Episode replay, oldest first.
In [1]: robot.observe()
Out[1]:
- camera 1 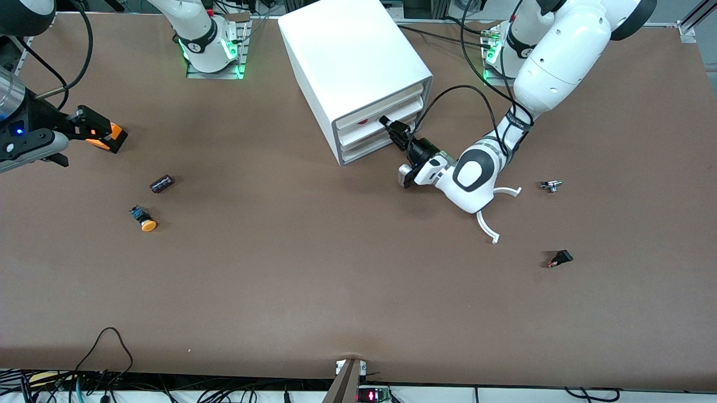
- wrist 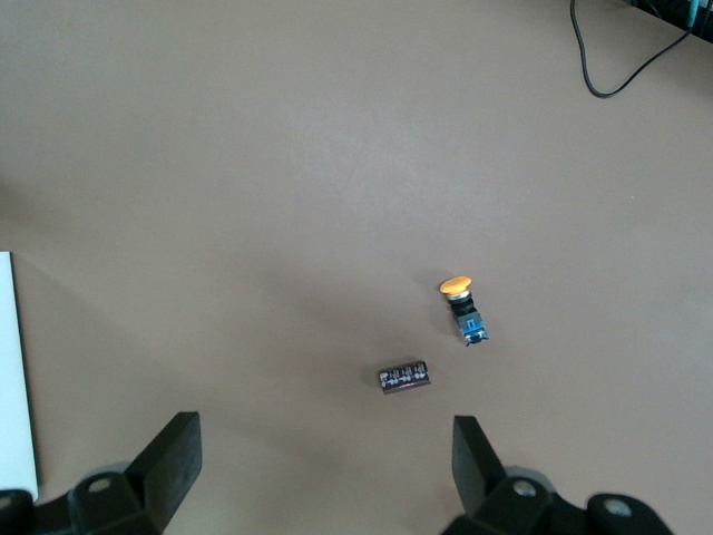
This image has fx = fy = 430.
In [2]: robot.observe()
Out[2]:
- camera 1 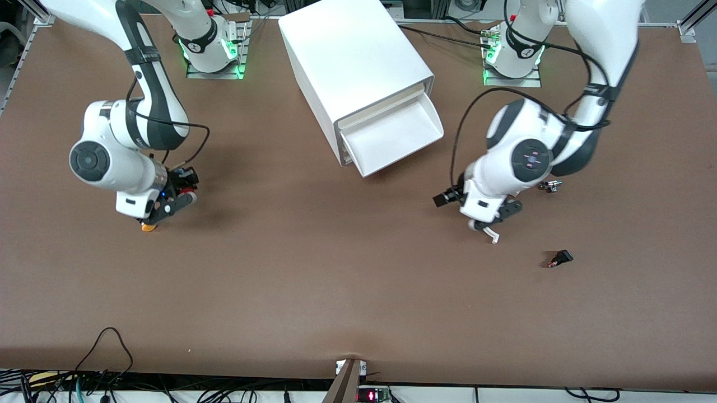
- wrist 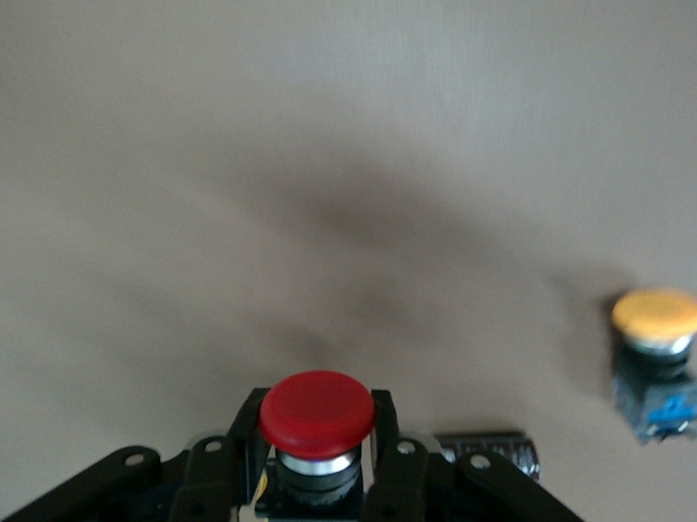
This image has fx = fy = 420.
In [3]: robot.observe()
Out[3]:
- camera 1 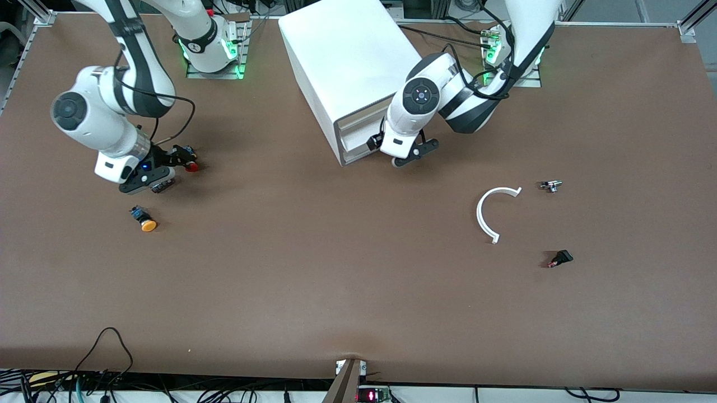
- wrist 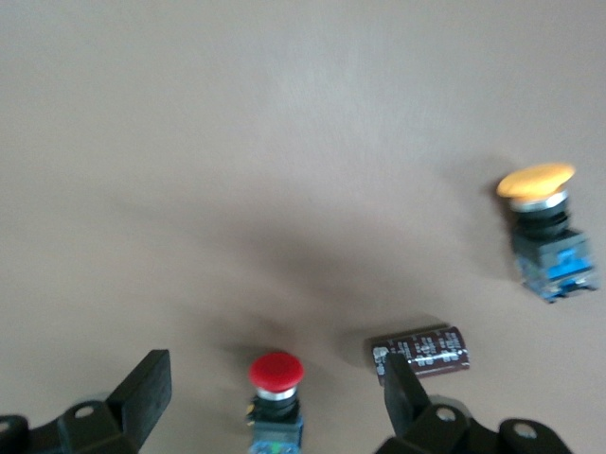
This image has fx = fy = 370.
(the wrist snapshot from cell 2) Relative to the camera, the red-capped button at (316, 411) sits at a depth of 0.126 meters.
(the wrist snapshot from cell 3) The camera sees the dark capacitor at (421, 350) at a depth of 0.246 meters.
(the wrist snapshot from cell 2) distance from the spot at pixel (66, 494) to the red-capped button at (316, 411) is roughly 0.063 meters
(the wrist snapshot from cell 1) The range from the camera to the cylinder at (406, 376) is 0.543 meters.
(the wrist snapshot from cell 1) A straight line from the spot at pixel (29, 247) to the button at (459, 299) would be 0.569 meters long.
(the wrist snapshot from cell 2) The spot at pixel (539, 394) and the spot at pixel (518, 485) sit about 0.184 meters from each other.
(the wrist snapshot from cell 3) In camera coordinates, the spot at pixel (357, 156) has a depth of 0.249 meters.
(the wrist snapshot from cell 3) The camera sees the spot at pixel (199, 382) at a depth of 0.287 meters.
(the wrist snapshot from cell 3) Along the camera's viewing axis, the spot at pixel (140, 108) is 0.253 meters out.
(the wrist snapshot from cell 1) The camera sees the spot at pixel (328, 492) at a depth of 0.592 meters.
